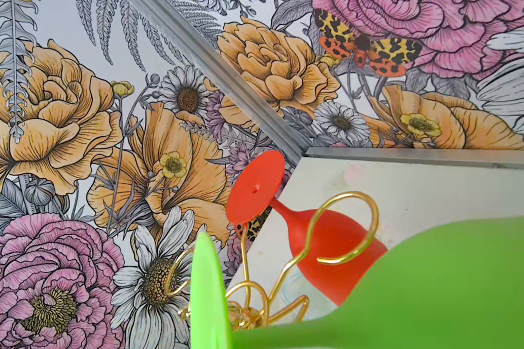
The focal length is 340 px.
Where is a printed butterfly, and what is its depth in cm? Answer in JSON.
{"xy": [387, 53], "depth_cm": 47.9}
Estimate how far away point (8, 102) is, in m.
0.618
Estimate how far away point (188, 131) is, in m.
0.778
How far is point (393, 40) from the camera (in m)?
0.454
